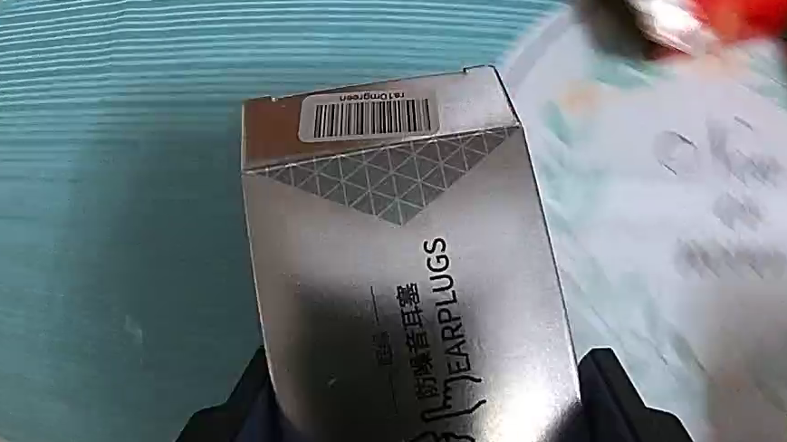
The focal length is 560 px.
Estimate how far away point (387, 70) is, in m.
0.20
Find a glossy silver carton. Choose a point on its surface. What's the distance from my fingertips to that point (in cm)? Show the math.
Where the fingertips would meet: at (426, 364), depth ≈ 13.1 cm
Glossy silver carton: at (412, 314), depth ≈ 10.2 cm
Ahead = object depth - fingertip depth = 10.2 - 13.1 = -2.9 cm
Right of the fingertips ≈ -0.3 cm
Down from the fingertips ≈ -1.7 cm
Distance = sqrt(ahead^2 + right^2 + down^2) = sqrt((-2.9)^2 + (-0.3)^2 + (-1.7)^2) = 3.4 cm
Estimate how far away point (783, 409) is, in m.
0.17
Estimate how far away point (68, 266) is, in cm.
17.7
